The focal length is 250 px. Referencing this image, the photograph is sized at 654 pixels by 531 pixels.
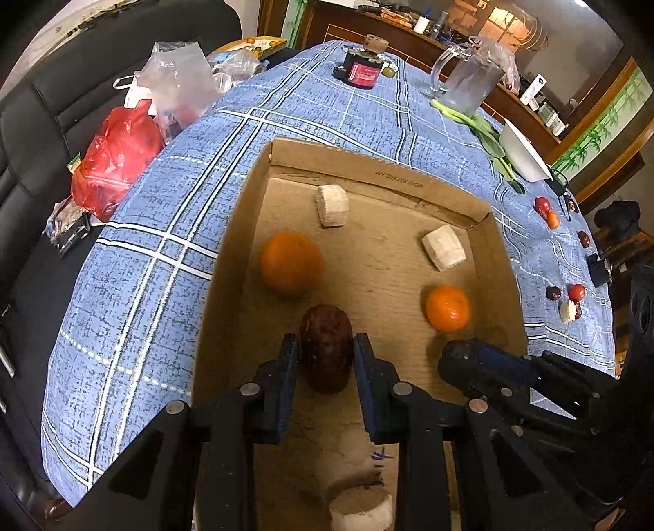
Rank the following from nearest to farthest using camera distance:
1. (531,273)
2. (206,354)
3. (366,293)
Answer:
(206,354), (366,293), (531,273)

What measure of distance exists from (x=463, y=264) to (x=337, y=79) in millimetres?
319

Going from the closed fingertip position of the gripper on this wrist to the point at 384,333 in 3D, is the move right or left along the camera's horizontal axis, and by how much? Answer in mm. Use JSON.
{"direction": "right", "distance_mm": 37}

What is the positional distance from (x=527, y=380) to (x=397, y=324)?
0.095m

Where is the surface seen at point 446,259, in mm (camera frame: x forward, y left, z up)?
(169, -89, 11)

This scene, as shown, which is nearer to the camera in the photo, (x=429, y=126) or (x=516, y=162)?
(x=429, y=126)

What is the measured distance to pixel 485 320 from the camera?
183 millimetres

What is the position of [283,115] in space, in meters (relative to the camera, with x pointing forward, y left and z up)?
(0.204, 0.041, 0.154)

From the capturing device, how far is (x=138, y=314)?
0.113m

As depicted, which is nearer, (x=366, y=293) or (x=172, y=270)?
(x=172, y=270)

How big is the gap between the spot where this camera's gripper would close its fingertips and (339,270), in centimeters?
5.0

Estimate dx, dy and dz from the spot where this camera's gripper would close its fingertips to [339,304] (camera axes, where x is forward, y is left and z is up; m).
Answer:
(0.021, -0.008, 0.017)

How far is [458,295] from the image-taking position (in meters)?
0.148

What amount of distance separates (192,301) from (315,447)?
0.108 m

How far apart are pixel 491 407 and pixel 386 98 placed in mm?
397

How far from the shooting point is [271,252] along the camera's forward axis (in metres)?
0.122

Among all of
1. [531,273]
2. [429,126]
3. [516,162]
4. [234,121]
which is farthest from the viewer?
[516,162]

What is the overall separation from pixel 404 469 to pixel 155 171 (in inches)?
8.99

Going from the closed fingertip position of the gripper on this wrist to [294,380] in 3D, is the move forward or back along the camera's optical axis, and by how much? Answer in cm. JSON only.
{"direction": "back", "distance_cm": 3.2}

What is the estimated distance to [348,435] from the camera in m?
0.119

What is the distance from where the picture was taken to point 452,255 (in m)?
0.168

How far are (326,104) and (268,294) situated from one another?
241 mm

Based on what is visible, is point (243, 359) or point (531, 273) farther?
point (531, 273)

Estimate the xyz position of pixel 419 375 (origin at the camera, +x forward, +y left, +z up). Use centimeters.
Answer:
(14.5, -6.0, -6.5)

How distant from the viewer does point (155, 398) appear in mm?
100

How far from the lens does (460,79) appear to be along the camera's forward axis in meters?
0.291

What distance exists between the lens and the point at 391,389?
0.253 ft
